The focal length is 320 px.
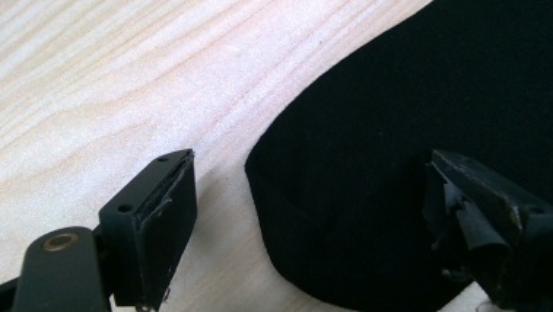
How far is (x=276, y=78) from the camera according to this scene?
4.59 inches

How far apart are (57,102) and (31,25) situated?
0.120 ft

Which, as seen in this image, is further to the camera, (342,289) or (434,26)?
(434,26)

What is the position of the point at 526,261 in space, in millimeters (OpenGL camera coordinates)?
(50, -21, -62)

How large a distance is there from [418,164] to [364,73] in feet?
0.13

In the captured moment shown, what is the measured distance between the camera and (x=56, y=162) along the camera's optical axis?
11.3 centimetres

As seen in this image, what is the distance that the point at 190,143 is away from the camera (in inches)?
4.42

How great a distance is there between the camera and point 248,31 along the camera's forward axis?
121mm

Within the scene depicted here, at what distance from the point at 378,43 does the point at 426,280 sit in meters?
0.08

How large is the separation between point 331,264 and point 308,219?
14 millimetres

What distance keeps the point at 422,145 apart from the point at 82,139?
115 mm

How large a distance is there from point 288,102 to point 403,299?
7.2cm

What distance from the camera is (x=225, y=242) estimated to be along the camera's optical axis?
104mm

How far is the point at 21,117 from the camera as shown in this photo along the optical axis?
0.384 feet

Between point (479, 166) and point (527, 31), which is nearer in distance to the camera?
point (479, 166)

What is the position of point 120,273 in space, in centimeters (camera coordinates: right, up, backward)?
(-3.2, -2.4, -6.6)

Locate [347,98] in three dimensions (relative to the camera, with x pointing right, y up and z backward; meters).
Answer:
(0.026, 0.021, -0.113)

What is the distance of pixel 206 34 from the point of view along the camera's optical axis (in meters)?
0.12

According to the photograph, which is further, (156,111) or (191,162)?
(156,111)

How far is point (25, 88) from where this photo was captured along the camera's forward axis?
0.12 meters

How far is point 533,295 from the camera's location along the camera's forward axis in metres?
0.06
